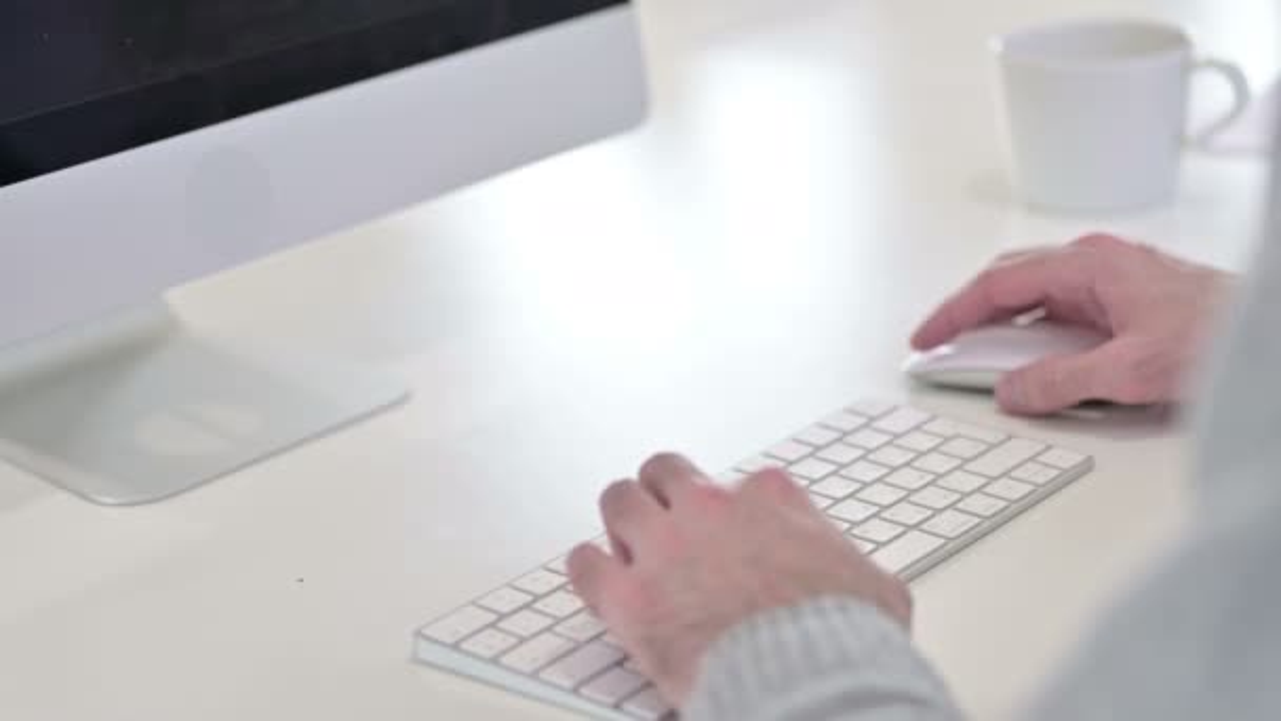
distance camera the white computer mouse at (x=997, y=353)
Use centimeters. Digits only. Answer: 152.6
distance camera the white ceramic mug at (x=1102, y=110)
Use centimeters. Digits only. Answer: 174.2
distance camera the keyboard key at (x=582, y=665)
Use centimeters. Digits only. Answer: 128.4
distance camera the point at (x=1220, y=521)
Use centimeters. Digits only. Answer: 95.8
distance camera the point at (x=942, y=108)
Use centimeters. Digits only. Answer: 200.0
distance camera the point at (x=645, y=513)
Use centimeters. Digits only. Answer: 131.1
